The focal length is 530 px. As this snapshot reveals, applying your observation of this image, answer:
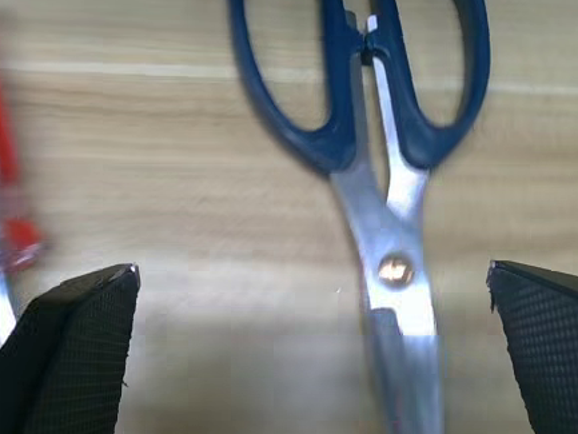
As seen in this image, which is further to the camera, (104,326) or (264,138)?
(264,138)

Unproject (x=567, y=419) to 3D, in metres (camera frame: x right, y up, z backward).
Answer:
(0.041, -0.030, -0.077)

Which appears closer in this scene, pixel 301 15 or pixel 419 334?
pixel 419 334

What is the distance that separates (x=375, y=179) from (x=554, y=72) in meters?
0.078

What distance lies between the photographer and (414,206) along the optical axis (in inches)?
6.15

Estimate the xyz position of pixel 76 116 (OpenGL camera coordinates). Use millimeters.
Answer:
(-64, 30, -158)

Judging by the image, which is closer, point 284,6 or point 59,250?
point 59,250

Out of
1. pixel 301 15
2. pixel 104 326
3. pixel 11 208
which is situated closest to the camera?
pixel 104 326

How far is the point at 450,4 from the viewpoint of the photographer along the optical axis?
0.608 feet

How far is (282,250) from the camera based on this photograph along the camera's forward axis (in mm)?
154

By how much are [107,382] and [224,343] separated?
0.062 m

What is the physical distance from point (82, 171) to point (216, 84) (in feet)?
0.163

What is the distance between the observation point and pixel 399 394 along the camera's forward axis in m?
0.139

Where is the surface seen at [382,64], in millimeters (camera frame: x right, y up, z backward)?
(29, 48, -167)

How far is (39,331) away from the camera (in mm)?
69

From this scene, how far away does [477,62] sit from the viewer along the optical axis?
0.171 metres

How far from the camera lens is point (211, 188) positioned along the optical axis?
6.20 inches

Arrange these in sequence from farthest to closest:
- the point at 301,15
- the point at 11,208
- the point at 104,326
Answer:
the point at 301,15 → the point at 11,208 → the point at 104,326

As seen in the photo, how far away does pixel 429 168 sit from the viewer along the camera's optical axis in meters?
0.159

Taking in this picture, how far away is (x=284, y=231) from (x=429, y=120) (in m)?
0.055

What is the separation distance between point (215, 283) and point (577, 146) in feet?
0.411

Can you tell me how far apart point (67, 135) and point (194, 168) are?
39mm

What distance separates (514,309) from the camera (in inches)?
3.77
